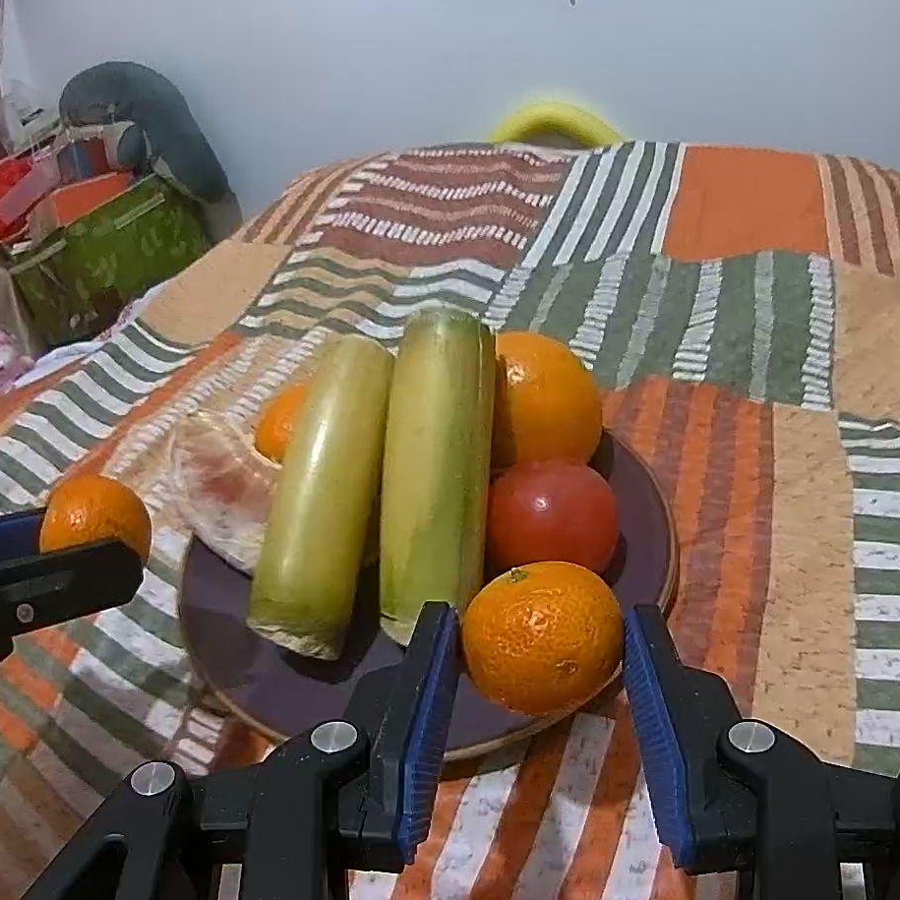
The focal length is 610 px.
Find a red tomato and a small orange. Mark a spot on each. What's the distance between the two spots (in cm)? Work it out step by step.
Red tomato: at (555, 510), depth ≈ 19.8 cm
Small orange: at (86, 510), depth ≈ 13.5 cm
Gap in the image plane ≈ 13.1 cm
Depth gap = 19.8 - 13.5 = 6.3 cm
Total distance = √(gap in the image plane² + depth gap²) = √(13.1² + 6.3²) = 14.5 cm
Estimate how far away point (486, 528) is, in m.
0.202
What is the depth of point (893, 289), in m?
0.324
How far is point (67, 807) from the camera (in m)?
0.157
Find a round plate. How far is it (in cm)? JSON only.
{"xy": [282, 691], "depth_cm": 18.0}
